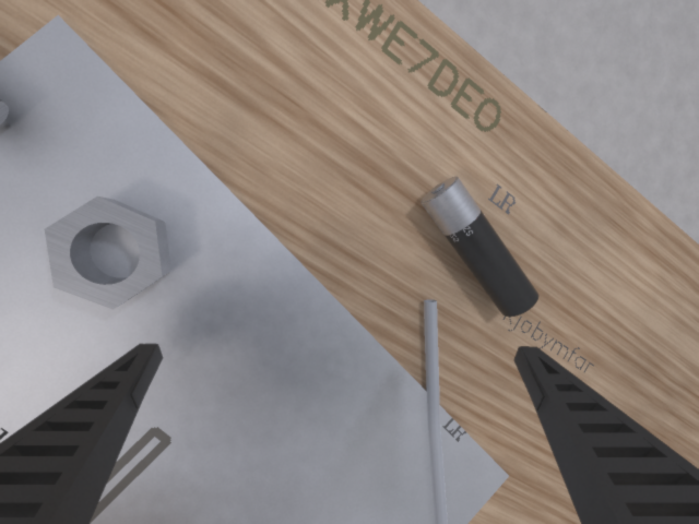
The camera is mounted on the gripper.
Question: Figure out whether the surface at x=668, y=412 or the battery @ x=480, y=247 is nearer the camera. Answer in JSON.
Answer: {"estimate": "battery @ x=480, y=247"}

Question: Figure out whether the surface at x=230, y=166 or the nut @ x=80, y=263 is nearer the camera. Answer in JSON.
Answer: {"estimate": "nut @ x=80, y=263"}

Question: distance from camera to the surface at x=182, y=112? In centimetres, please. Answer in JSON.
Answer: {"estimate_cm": 15.0}

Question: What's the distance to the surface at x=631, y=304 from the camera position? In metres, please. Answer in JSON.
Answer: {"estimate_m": 0.210}

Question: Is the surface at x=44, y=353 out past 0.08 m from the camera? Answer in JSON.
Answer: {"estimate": true}

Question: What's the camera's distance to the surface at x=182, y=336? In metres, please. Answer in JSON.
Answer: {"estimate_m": 0.155}

